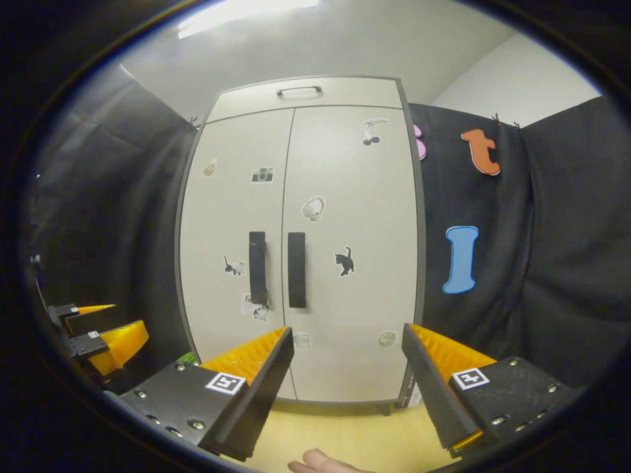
The spot at pixel (x=389, y=129) appears at a camera distance of 40 centimetres.
The spot at pixel (x=403, y=247) appears at a camera distance of 38 centimetres.
The spot at pixel (x=194, y=146) appears at a camera distance of 47 centimetres.
